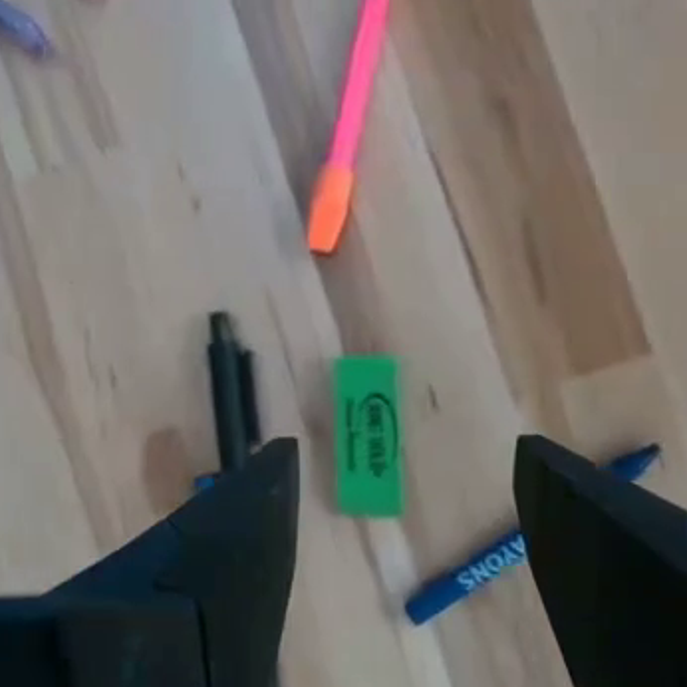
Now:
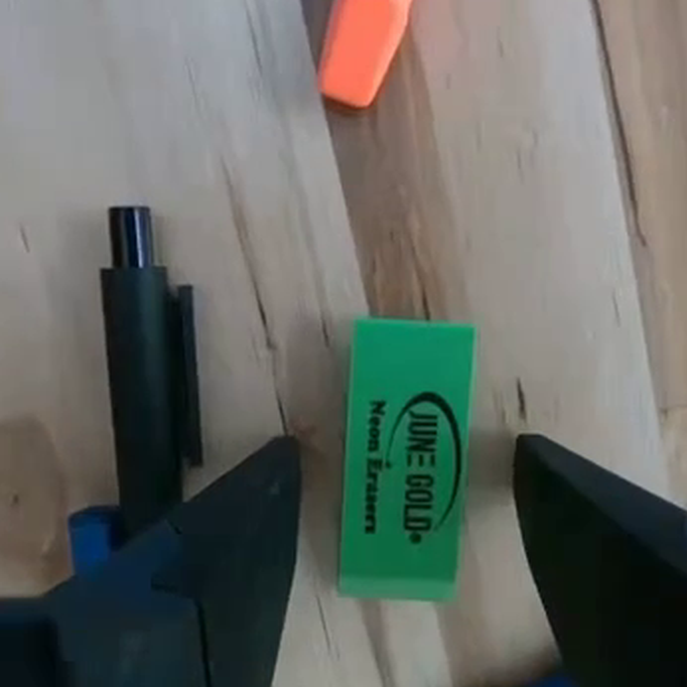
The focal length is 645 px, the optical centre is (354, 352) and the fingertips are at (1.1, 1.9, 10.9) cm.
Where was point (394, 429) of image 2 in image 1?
[359, 414]
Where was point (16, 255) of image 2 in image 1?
[164, 342]
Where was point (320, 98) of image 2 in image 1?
[309, 250]
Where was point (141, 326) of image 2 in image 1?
[227, 373]
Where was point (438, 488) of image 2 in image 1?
[386, 444]
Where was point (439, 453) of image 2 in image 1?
[385, 425]
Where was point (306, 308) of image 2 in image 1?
[310, 356]
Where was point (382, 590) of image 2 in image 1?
[362, 506]
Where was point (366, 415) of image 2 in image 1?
[344, 408]
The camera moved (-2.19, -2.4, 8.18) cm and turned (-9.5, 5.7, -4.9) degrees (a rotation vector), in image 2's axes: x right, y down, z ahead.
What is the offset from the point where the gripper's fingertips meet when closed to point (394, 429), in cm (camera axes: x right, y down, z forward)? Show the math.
In image 1: (359, 414)
Lens distortion: small
Corrected for the turn = (359, 414) rotated by (9.5, -5.7, 4.9) degrees = (294, 304)
Shift in y = 304 - 429 = -125 px
Pixels from centre = 304 - 352 = -48 px
Depth = (focal length * move down - pixels from centre * move ahead) / shift = (645 * (-2.4) - (-48) * 8.18) / (-125) = (-1548 - (-392.64)) / (-125) = -1155.36 / (-125) = 9.2 cm
Right of the camera = (x - centre x) * depth / focal length = (394 - 354) * 9.2 / 645 = 0.6 cm
Down from the camera = (y - centre y) * depth / focal length = (429 - 352) * 9.2 / 645 = 1.1 cm
Offset = (right, down, depth) - fingertips = (0.6, 1.1, 9.2) - (1.1, 1.9, 10.9) = (-0.5, -0.8, -1.7) cm
Would closing now pinch that exact spot? maybe
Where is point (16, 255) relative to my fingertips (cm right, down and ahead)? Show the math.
In image 1: (164, 342)
Lens distortion: small
Corrected for the turn = (164, 342) rotated by (9.5, -5.7, 4.9) degrees = (94, 211)
Shift in x = 94 - 16 = 78 px
Pixels from centre = 94 - 354 = -260 px
Depth = (focal length * move right - pixels from centre * move ahead) / shift = (645 * (-2.19) - (-260) * 8.18) / 78 = (-1412.55 - (-2126.8)) / 78 = 714.25 / 78 = 9.2 cm
Right of the camera = (x - centre x) * depth / focal length = (16 - 354) * 9.2 / 645 = -4.8 cm
Down from the camera = (y - centre y) * depth / focal length = (255 - 352) * 9.2 / 645 = -1.4 cm
Offset = (right, down, depth) - fingertips = (-4.8, -1.4, 9.2) - (1.1, 1.9, 10.9) = (-5.9, -3.3, -1.7) cm
Would closing now pinch that exact spot? no
